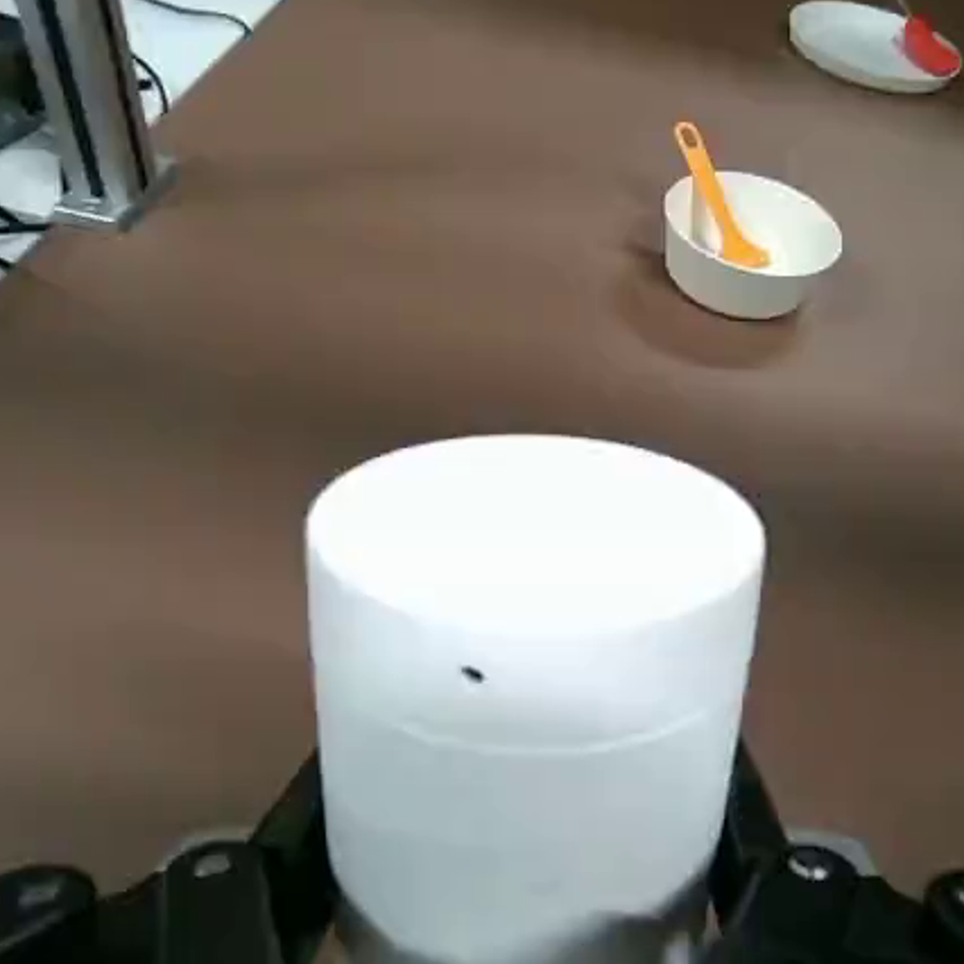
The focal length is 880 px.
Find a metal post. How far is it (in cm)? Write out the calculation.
Pixel: (82, 69)
Edge pixels: (37, 82), (134, 61)
Size in the image = √((134 - 37)² + (82 - 61)²) = 99 px
Real size ≈ 5.3 cm
Distance from the camera = focal length · real size / size in the image = 880 · 5.3 / 99 = 47.1 cm
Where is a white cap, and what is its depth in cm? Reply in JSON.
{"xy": [535, 587], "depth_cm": 8.9}
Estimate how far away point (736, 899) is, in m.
0.12
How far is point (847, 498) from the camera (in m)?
0.48
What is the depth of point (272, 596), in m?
0.39
